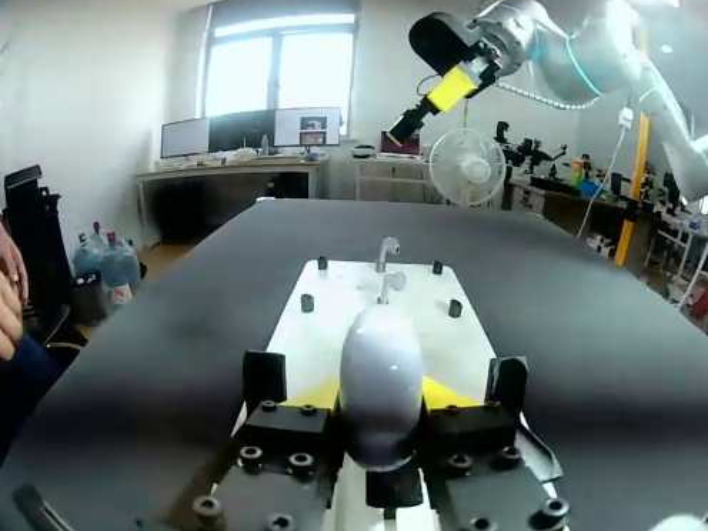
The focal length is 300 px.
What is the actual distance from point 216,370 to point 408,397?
0.153 meters

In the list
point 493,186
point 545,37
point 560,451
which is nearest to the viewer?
point 560,451

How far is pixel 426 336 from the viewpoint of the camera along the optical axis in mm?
211

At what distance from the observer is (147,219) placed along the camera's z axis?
2356 mm

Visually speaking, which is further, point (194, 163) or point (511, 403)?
point (194, 163)

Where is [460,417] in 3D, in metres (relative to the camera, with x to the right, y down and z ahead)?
(0.030, 0.045, 0.076)

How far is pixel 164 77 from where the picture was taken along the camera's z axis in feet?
7.036

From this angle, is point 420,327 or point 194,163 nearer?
point 420,327

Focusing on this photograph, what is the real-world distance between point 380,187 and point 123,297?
6.462 feet

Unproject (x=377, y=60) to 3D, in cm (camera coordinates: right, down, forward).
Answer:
(18.1, -192.6, 234.7)

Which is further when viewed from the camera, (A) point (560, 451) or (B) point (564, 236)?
(B) point (564, 236)

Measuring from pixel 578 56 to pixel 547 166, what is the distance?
255.4 centimetres

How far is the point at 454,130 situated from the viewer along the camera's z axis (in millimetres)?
1092

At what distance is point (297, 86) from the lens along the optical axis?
99.58 inches

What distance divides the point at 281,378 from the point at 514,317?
21.1cm

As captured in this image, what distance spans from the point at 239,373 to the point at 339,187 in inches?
102.28

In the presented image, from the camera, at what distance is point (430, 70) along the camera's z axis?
7.611ft

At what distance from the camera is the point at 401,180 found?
213.5 cm

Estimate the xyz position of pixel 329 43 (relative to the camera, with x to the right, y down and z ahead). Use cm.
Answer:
(-29.2, -215.1, 233.5)

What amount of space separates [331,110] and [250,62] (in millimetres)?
1187

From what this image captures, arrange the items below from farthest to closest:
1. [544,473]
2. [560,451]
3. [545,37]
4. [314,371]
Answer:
[545,37]
[314,371]
[560,451]
[544,473]

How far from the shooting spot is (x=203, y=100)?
2.579 m

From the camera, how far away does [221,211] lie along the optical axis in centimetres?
285.0
